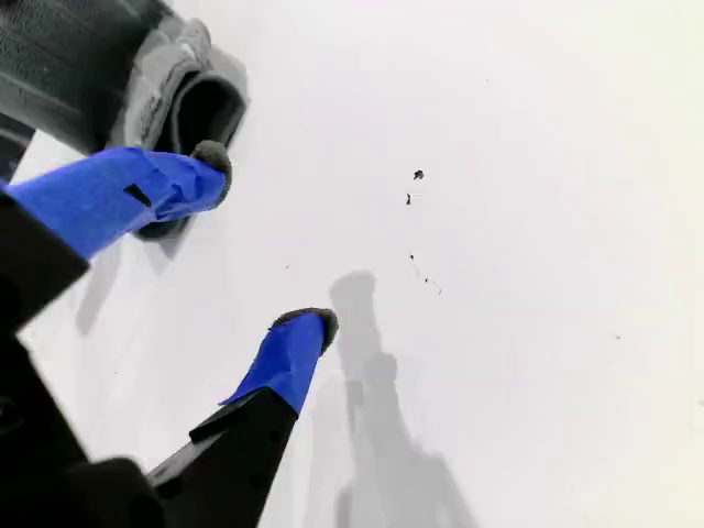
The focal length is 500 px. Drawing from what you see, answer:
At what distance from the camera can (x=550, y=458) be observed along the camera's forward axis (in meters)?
0.111

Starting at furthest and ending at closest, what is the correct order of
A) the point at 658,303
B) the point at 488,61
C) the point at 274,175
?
the point at 274,175, the point at 488,61, the point at 658,303

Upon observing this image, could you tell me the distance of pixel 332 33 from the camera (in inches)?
8.18

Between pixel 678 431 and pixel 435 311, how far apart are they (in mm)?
62

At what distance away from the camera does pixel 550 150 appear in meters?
0.130

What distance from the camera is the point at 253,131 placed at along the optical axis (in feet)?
0.760

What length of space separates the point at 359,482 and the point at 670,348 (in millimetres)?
87

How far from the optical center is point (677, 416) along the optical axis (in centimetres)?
9.8

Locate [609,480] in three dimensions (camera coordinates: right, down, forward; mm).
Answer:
(52, 44, 102)

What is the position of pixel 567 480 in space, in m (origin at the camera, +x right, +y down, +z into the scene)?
(0.045, 0.047, 0.107)

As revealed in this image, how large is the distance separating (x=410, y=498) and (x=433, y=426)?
20mm

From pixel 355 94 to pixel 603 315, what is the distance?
0.395 ft

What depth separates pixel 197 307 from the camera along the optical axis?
22.2 cm

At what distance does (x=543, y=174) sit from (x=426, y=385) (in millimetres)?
64

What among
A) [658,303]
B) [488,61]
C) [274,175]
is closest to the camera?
[658,303]

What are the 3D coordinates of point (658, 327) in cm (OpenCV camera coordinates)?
(6.3, 1.3, 10.4)

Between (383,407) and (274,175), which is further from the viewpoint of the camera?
(274,175)

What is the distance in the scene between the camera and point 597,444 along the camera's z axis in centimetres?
10.5

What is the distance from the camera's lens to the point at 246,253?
20.8 centimetres

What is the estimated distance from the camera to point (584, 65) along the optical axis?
130mm

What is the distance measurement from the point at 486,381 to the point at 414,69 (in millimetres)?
107

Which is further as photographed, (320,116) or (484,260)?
(320,116)

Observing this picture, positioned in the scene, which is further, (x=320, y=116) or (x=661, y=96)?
(x=320, y=116)
